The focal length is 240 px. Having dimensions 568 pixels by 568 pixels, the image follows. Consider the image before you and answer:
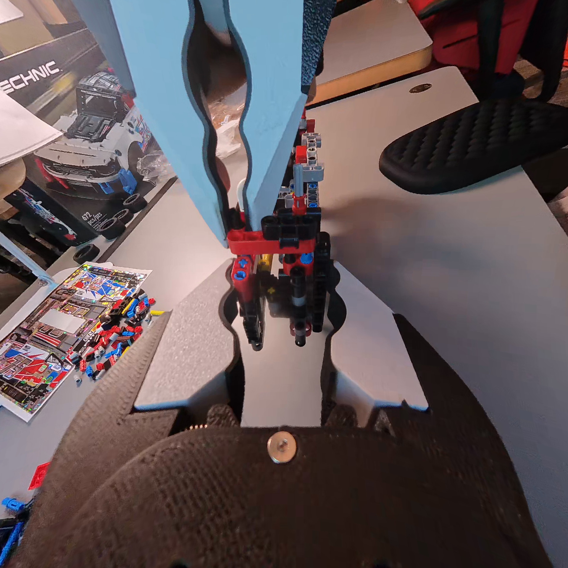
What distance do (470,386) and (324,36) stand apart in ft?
0.623

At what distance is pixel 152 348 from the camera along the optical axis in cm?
7.7

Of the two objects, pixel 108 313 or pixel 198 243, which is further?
pixel 198 243

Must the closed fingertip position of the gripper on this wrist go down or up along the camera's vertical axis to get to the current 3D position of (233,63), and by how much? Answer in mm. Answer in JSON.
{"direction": "up", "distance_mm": 91}

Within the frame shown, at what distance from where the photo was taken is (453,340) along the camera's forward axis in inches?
6.50

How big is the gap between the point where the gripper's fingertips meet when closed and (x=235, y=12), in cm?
10.7

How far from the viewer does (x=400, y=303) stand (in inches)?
7.67

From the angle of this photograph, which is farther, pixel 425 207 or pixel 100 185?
pixel 100 185

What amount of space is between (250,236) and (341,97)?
605mm

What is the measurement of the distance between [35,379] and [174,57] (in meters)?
0.367

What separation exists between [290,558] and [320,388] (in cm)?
14.3

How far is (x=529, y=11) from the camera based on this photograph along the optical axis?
66.5cm

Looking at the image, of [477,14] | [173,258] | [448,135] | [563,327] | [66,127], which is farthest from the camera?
[477,14]

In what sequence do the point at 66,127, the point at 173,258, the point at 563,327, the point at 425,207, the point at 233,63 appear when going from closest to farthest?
the point at 233,63 → the point at 563,327 → the point at 425,207 → the point at 173,258 → the point at 66,127

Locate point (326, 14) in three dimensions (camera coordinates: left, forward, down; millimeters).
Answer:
(-14, 79, -90)

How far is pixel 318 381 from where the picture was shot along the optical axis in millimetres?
178

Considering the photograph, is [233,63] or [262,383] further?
[262,383]

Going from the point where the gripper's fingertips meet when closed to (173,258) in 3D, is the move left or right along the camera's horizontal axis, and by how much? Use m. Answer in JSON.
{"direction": "left", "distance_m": 0.163}

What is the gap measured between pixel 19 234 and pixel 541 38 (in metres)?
2.637

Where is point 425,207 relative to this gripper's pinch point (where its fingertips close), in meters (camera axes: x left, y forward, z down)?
(-0.149, 0.098, -0.066)

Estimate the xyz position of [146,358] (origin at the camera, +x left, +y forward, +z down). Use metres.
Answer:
(0.043, 0.074, 0.023)

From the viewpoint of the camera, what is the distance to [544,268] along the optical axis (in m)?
0.175

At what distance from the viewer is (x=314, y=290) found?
0.127 metres

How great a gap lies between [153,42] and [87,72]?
0.580 metres

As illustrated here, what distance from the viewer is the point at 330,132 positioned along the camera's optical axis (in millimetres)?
442

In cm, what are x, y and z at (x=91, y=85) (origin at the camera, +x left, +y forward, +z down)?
(36.6, 45.3, -37.7)

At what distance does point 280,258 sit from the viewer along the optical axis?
0.504 ft
